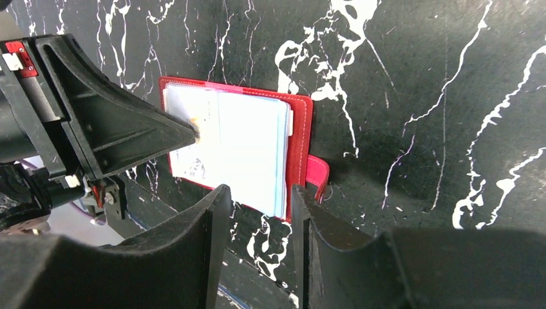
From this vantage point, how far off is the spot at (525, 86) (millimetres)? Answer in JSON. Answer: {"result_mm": 130}
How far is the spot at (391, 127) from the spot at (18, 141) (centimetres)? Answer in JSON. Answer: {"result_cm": 24.1}
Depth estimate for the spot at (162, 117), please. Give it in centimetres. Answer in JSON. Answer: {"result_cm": 22.6}
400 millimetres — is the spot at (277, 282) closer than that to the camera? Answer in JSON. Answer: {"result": true}
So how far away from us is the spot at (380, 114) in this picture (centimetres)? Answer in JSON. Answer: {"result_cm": 17.0}
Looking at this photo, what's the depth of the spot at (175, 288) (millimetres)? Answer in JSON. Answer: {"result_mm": 67}
